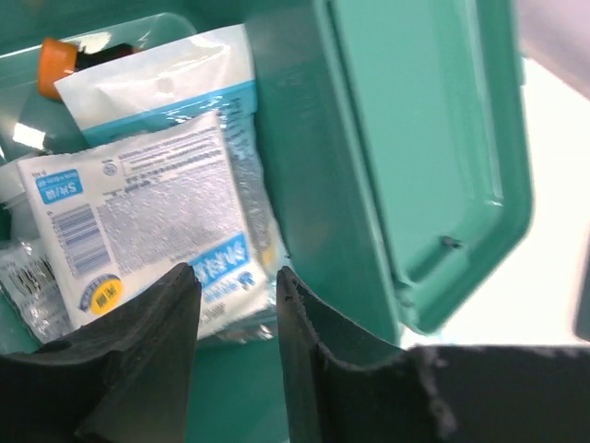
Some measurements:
Right or left: which way to slide the gripper toward the orange cap at [57, 53]?
Answer: Left
the depth at the orange cap at [57, 53] (cm)? Roughly is fine.
Answer: 19 cm
With 2 cm more along my pointing direction, would I still be short of the white dressing pouch at [135, 198]? True or false?
Answer: True
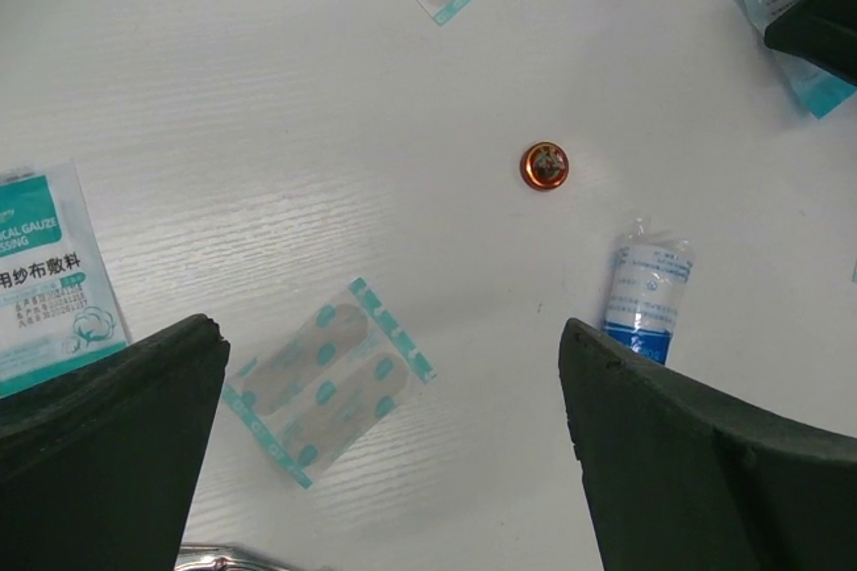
Right or left: which way to slide the gripper toward the gauze packet at [13, 215]?
Answer: Left
the depth at the gauze packet at [13, 215] (cm)? Roughly is fine.
Answer: 26 cm
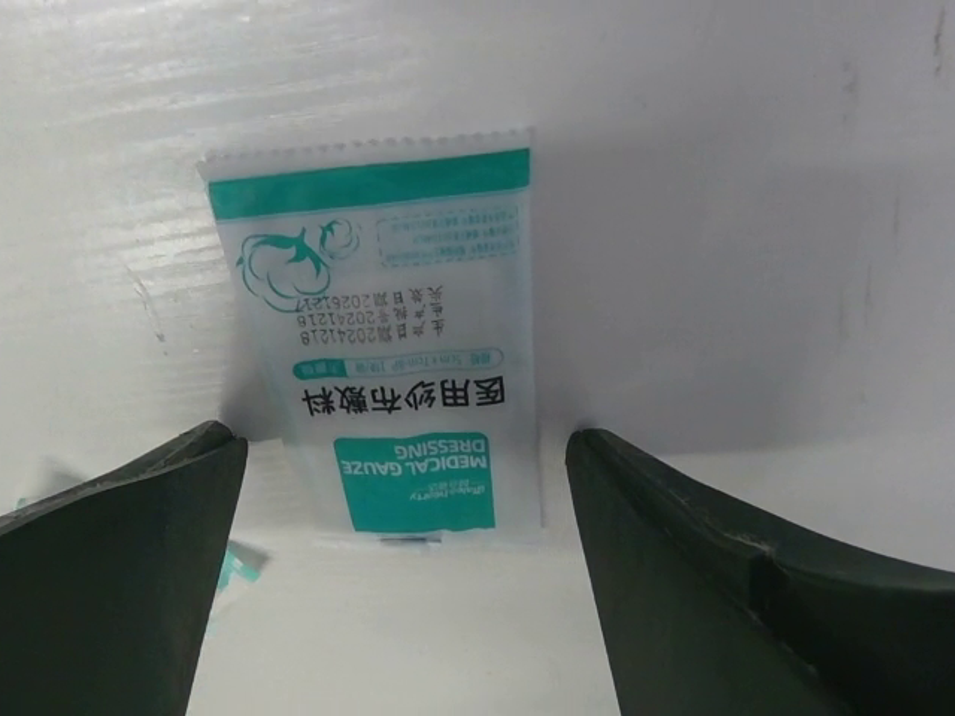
the depth at the gauze dressing packet at [373, 231] (cm)? Roughly is fine.
Answer: 12 cm
